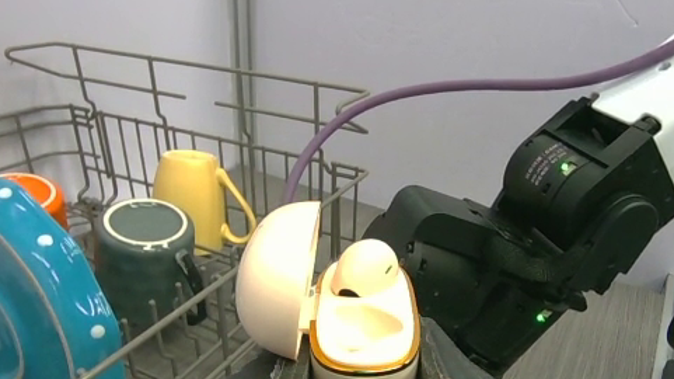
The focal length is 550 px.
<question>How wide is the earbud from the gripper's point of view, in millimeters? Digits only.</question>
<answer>13</answer>
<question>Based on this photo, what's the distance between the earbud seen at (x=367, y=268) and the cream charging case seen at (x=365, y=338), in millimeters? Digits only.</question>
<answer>16</answer>
